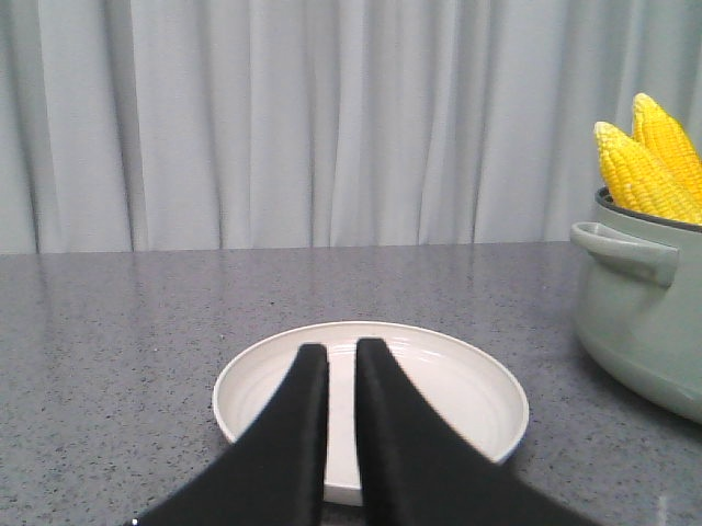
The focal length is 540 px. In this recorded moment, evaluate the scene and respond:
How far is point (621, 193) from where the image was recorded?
424 millimetres

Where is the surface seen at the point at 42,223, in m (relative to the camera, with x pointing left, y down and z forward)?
(0.406, -0.024, 0.752)

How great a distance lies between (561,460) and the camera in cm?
33.1

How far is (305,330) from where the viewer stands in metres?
0.440

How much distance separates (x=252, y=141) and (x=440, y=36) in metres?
0.289

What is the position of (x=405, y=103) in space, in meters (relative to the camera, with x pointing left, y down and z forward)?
(-0.093, -0.193, 0.771)

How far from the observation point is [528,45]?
752 millimetres

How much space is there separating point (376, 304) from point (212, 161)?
13.02 inches

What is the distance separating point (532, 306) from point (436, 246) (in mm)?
244

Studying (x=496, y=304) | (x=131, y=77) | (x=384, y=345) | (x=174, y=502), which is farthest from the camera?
(x=131, y=77)

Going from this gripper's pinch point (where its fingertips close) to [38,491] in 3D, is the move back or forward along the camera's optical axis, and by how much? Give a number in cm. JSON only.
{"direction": "forward", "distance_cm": 18.4}

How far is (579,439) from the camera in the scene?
0.350 meters

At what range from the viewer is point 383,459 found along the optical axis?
0.266 feet

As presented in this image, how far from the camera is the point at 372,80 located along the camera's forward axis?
2.453 feet

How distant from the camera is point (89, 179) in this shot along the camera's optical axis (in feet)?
2.398

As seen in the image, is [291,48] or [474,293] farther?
[291,48]

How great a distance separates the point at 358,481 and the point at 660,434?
0.205 meters

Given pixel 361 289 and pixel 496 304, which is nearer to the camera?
pixel 496 304

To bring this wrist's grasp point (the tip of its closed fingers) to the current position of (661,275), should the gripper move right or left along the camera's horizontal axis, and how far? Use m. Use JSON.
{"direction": "right", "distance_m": 0.198}

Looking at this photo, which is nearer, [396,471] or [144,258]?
[396,471]

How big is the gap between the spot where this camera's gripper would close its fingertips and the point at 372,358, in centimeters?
1.7

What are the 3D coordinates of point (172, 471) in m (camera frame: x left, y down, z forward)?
(0.097, 0.135, 0.319)

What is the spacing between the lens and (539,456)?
334mm

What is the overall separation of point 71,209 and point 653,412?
697mm

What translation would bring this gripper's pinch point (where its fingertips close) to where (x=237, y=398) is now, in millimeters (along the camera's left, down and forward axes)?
(68, 75, 243)

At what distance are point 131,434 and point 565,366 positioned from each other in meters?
0.330

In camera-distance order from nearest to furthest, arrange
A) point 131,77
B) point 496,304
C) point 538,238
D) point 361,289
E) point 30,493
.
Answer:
1. point 30,493
2. point 496,304
3. point 361,289
4. point 131,77
5. point 538,238
